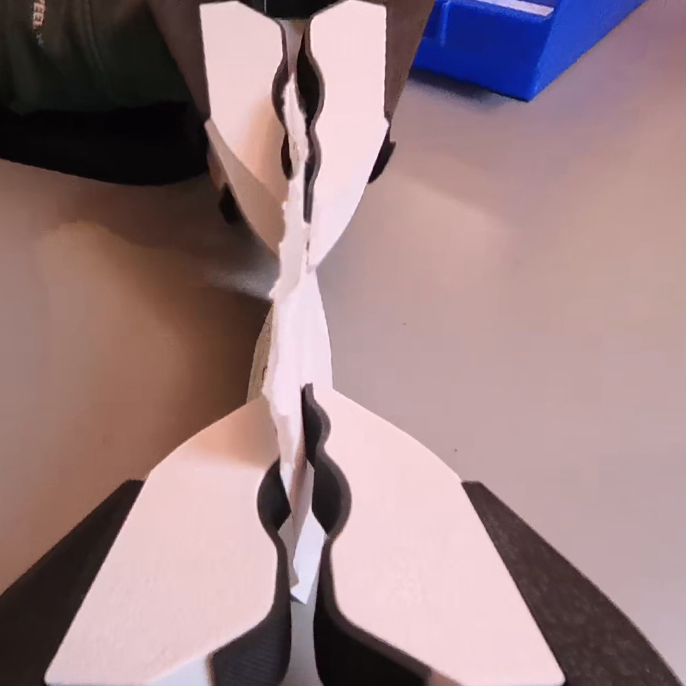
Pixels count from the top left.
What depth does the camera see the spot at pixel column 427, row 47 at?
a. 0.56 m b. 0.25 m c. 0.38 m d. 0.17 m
c
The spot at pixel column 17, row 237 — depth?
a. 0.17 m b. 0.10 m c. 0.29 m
c
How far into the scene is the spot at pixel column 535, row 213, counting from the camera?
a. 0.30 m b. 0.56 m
a
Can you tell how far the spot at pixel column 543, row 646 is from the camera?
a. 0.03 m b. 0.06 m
b
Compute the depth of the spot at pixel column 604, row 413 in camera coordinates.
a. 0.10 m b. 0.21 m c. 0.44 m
b
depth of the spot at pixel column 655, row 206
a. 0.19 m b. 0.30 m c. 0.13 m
b
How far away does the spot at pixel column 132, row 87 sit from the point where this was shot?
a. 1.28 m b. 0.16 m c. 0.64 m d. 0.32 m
d
